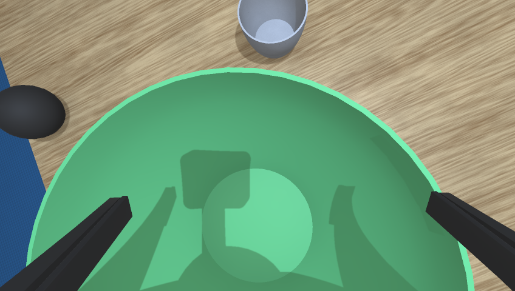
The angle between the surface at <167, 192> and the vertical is 29 degrees.
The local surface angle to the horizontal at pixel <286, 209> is 0 degrees.
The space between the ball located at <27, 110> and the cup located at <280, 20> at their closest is 20.0 cm.
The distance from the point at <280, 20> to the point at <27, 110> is 25.2 cm.
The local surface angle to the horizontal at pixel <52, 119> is 90 degrees.
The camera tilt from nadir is 8 degrees.
